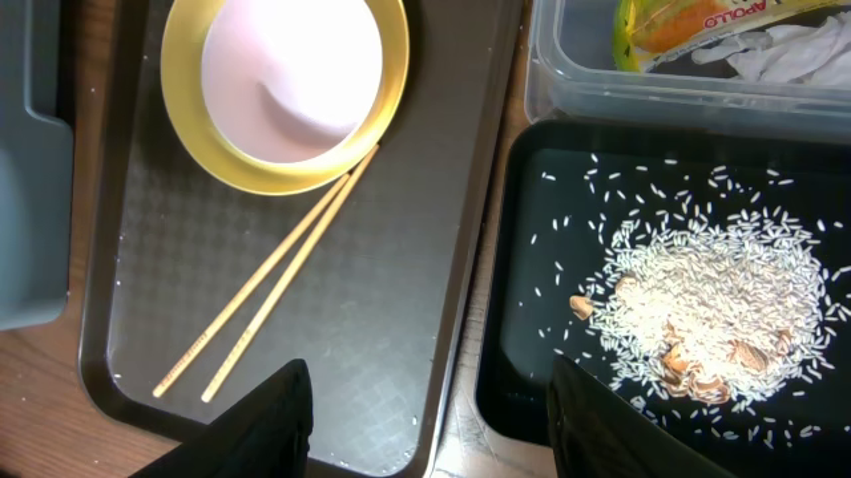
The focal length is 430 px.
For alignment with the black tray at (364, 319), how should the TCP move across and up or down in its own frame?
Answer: 42 millimeters left; 112 millimeters down
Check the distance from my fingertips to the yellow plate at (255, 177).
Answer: 254 millimeters
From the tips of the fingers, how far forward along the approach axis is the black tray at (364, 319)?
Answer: 186 millimeters
